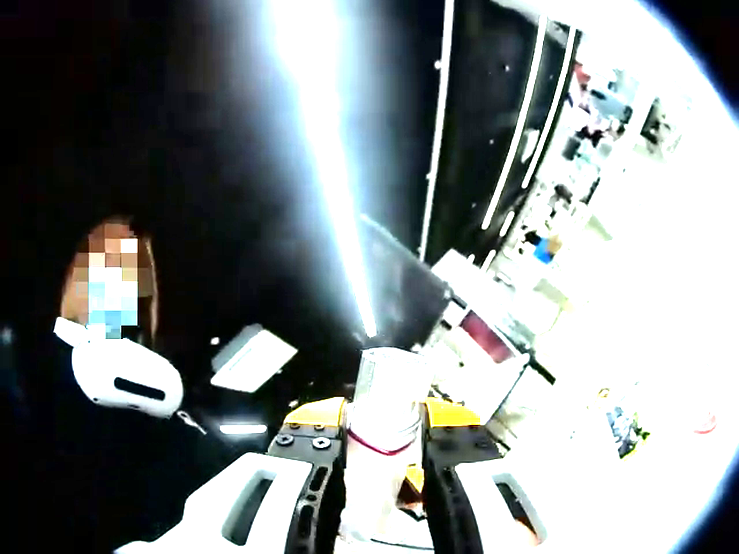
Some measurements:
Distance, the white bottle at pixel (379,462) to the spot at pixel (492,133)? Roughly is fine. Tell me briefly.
The distance is about 4.7m.
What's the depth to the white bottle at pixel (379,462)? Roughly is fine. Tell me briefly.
The white bottle at pixel (379,462) sits about 0.1m away.
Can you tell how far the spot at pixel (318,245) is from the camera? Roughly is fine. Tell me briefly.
2.6m, roughly.
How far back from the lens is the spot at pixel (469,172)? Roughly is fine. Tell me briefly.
About 3.7m.
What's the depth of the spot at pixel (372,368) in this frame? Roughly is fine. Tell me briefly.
About 0.1m.
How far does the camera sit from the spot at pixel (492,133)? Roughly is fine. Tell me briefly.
The camera is 3.3m from the spot at pixel (492,133).
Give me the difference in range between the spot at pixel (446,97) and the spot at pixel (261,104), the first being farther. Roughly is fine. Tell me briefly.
by 1.0m
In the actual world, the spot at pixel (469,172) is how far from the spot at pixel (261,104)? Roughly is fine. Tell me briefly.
About 3.5m.
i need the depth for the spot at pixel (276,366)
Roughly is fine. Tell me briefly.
The spot at pixel (276,366) sits about 2.8m away.
